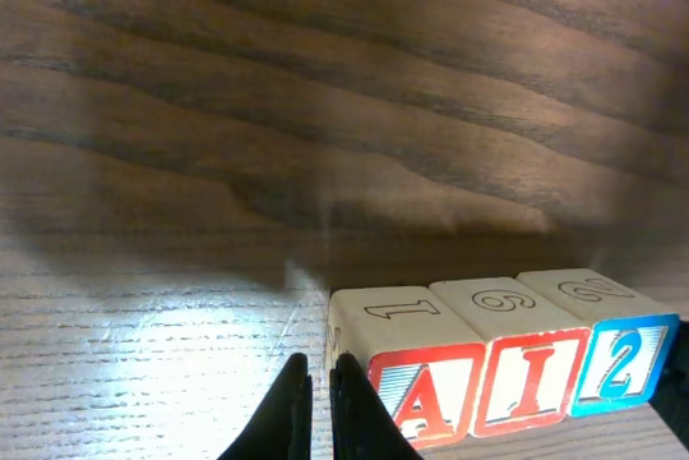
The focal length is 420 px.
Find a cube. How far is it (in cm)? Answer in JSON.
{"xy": [419, 349], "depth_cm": 9.1}
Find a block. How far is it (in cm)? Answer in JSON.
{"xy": [634, 323], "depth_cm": 10.8}
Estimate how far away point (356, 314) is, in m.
0.103
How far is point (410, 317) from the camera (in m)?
0.103
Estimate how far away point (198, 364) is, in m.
0.112
